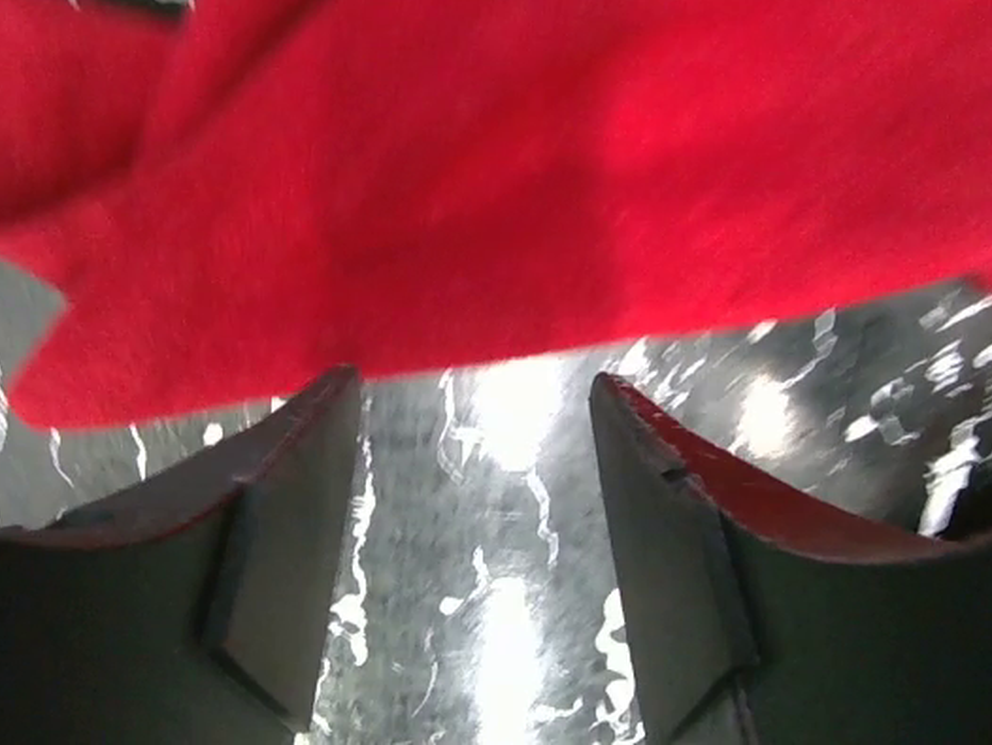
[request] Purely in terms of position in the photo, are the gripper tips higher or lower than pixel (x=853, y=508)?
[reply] higher
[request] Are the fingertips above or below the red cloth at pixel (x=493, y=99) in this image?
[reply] below
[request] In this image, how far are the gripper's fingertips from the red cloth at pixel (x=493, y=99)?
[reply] 6.3 centimeters
